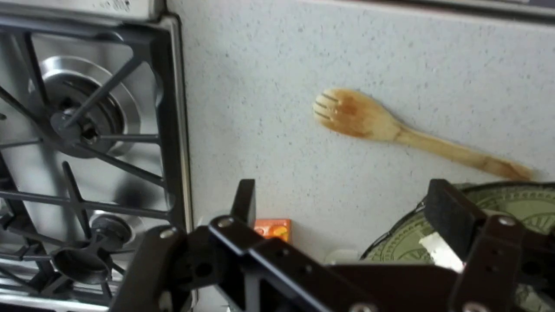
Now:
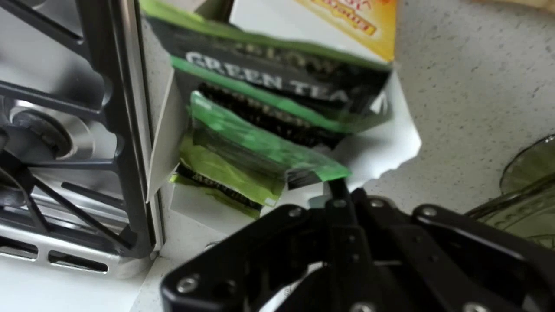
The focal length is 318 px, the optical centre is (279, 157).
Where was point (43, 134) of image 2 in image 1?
[115, 230]
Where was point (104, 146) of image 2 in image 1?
hidden
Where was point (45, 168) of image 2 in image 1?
[120, 254]
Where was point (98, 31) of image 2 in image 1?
[171, 173]
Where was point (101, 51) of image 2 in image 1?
[171, 182]
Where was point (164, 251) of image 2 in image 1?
[196, 308]
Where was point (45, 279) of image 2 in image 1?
out of view
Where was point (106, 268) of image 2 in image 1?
out of view
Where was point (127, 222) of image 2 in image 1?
hidden
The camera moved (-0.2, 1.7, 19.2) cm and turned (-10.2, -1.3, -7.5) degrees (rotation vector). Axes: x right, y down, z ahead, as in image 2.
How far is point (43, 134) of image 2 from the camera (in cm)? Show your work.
In image 1: (115, 230)
Lens distortion: small
With the camera's turn undone = (115, 230) rotated by (10.2, 1.3, 7.5) degrees = (123, 151)
Shift in x = 123 - 43 = 80 px
Pixels from centre = 123 - 279 = -156 px
Depth = (focal length * move right - pixels from centre * move ahead) / shift = (318 * (-0.2) - (-156) * 19.2) / 80 = (-63.6 - (-2995.2)) / 80 = 2931.6 / 80 = 36.6 cm
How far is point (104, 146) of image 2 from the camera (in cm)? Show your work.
In image 1: hidden, so can't triangulate
Depth by eye ≈ 40.1 cm
